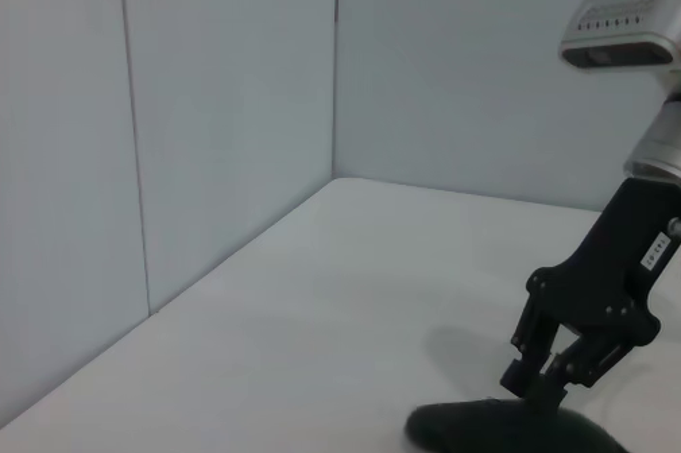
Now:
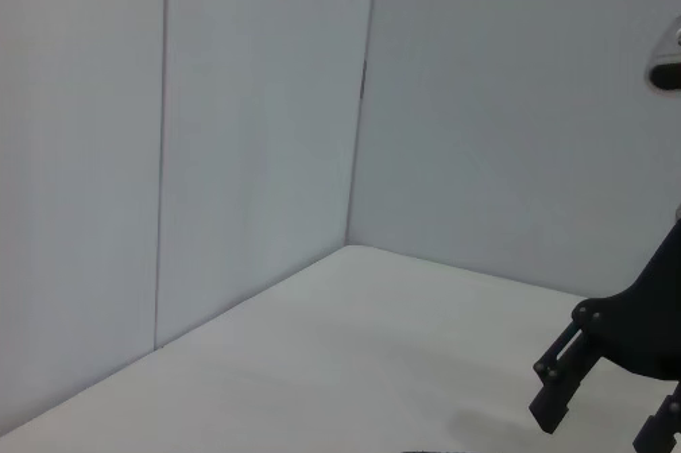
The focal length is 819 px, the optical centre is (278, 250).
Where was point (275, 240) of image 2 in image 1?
[261, 184]
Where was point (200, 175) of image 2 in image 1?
[176, 128]
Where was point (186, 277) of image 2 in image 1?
[174, 236]
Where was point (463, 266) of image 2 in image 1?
[456, 188]
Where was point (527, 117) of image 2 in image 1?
[514, 27]
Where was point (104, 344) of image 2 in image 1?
[96, 318]
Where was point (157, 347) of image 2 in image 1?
[151, 312]
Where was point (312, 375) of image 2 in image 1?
[316, 326]
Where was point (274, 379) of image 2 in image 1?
[277, 334]
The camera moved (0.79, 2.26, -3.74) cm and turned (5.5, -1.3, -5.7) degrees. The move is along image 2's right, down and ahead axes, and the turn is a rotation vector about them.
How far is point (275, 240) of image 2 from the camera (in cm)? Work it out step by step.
In image 1: (261, 184)
Lens distortion: small
With the camera's turn undone = (261, 184) rotated by (-5.5, 1.3, 5.7) degrees = (282, 262)
Shift in y = 262 - 240 = 22 px
Pixels from centre = 262 - 250 = 12 px
Depth = (focal length · move down - pixels from centre · move ahead) / shift = (819 · 2.26 - 12 · (-3.74)) / 22 = (1850.94 - (-44.88)) / 22 = 1895.82 / 22 = 86.2 cm
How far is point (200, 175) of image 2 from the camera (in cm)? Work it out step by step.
In image 1: (176, 128)
Lens distortion: small
With the camera's turn undone = (176, 128) rotated by (-5.5, 1.3, 5.7) degrees = (204, 199)
Shift in y = 199 - 175 = 24 px
Pixels from centre = 199 - 250 = -51 px
Depth = (focal length · move down - pixels from centre · move ahead) / shift = (819 · 2.26 - (-51) · (-3.74)) / 24 = (1850.94 - 190.74) / 24 = 1660.2 / 24 = 69.2 cm
